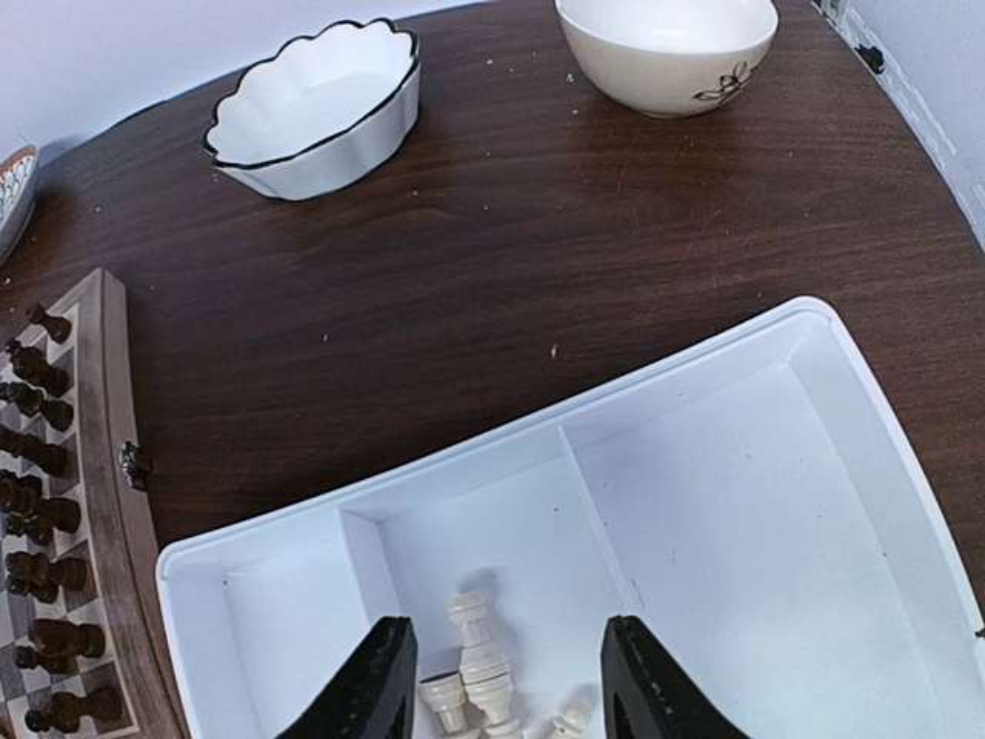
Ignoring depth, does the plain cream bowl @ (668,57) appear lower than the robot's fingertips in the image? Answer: no
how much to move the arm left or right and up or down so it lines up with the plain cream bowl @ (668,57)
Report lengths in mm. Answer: right: 74 millimeters, up: 135 millimeters
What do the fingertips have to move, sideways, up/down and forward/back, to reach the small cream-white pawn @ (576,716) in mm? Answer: right: 24 millimeters, down: 83 millimeters, forward: 27 millimeters
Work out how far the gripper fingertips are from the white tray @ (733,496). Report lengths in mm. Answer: 119 millimeters
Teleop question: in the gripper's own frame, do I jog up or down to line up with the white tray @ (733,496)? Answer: down
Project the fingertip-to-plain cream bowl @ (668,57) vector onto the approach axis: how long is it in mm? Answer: 177 millimeters
